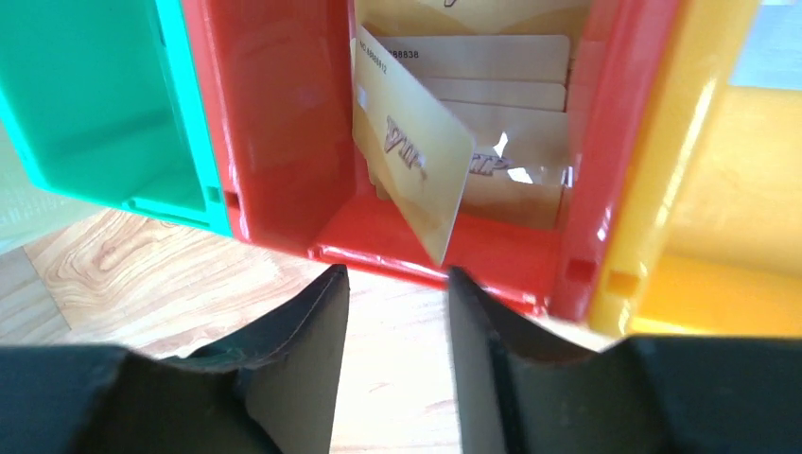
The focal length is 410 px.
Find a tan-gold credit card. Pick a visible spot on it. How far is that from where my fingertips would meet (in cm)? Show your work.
Where the fingertips would meet: at (380, 274), depth ≈ 14.9 cm
Tan-gold credit card: at (496, 57), depth ≈ 15.1 cm
Forward = object depth − fingertip depth = 15.1 − 14.9 = 0.2 cm
Right of the fingertips ≈ 4.3 cm
Down from the fingertips ≈ -8.1 cm
Straight-line distance = √(forward² + right² + down²) = √(0.2² + 4.3² + (-8.1)²) = 9.2 cm
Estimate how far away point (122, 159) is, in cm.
21.3
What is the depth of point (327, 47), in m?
0.16
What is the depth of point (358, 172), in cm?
20.1
